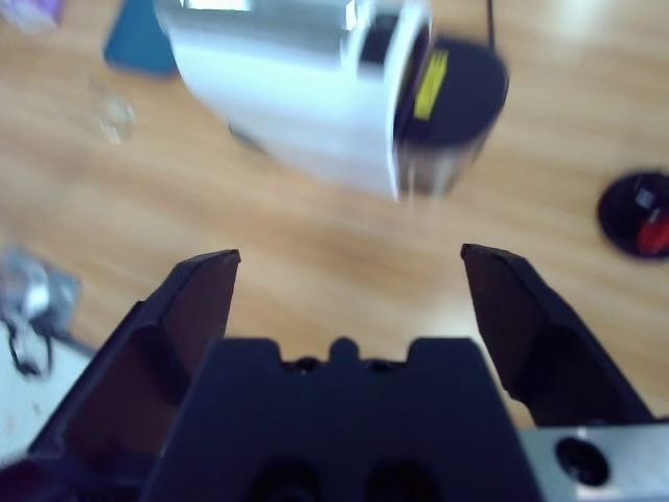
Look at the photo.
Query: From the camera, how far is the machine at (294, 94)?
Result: I'd estimate 23.7 centimetres.
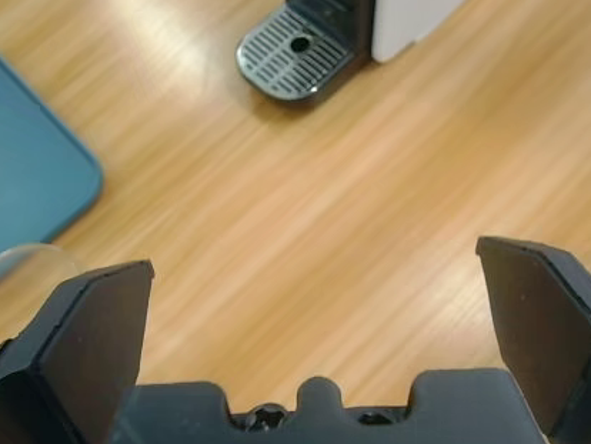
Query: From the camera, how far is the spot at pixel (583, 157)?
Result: I'd estimate 33.2 centimetres.
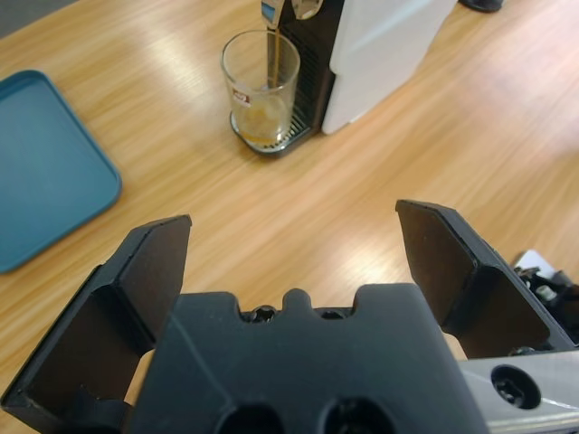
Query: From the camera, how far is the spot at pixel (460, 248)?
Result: I'd estimate 8.2 centimetres.
